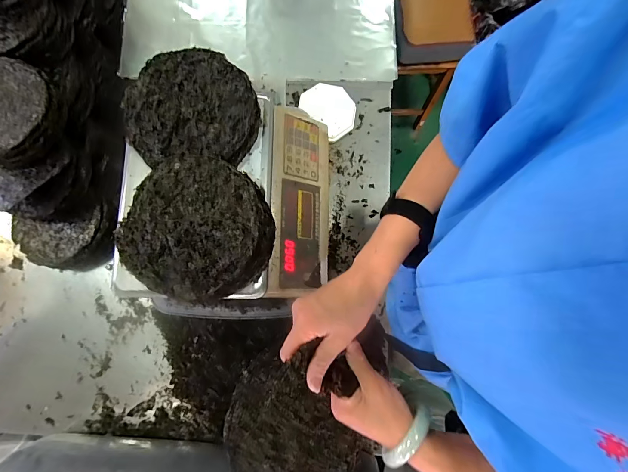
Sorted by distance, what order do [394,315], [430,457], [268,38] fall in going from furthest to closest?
[268,38] → [394,315] → [430,457]

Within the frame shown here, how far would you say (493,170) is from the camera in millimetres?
250

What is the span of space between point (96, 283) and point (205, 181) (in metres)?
0.506

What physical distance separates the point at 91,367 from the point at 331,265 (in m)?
0.594

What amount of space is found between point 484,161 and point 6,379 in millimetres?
1051

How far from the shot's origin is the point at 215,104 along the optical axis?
0.491m

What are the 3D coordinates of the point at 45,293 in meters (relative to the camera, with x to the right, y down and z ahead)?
(-0.639, 0.136, 0.766)

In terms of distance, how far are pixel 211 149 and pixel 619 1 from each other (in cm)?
44.4

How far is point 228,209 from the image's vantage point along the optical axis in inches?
17.67

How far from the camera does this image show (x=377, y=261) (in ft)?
1.124

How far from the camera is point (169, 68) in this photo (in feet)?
1.643

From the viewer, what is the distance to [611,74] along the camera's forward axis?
0.598ft

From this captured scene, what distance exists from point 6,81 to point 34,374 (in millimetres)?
630

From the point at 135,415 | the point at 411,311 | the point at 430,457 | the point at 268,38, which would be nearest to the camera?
the point at 430,457

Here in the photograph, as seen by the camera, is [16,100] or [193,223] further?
[16,100]

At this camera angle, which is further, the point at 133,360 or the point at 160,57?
the point at 133,360

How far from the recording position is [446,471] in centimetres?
31.3

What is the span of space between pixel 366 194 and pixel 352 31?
16.70 inches

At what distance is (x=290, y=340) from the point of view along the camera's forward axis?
1.073 ft

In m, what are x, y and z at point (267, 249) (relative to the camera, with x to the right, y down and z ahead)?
(-0.067, 0.019, 0.462)

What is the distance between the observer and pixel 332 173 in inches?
30.74

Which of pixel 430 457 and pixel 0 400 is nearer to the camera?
pixel 430 457

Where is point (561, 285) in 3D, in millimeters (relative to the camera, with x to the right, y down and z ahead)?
(156, 31, 203)
